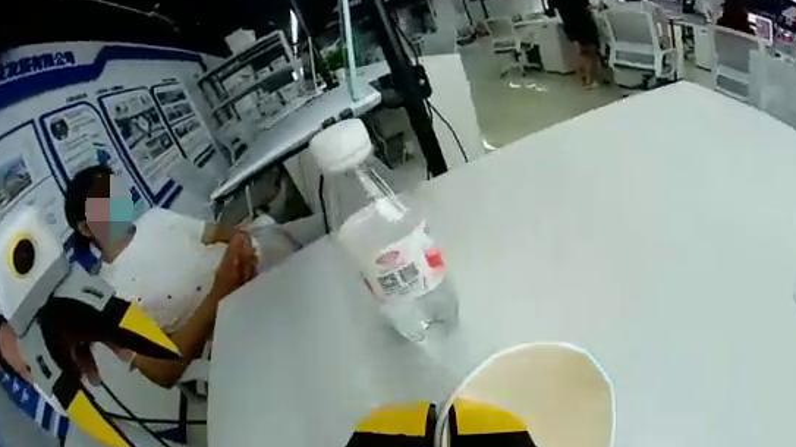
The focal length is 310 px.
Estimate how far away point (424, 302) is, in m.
0.205
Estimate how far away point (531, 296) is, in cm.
25.2
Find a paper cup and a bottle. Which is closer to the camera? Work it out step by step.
Paper cup: at (550, 384), depth ~ 10.8 cm
Bottle: at (396, 255), depth ~ 17.5 cm
Comparison: 10.8 < 17.5
Closer: paper cup
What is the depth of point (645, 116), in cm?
43.0
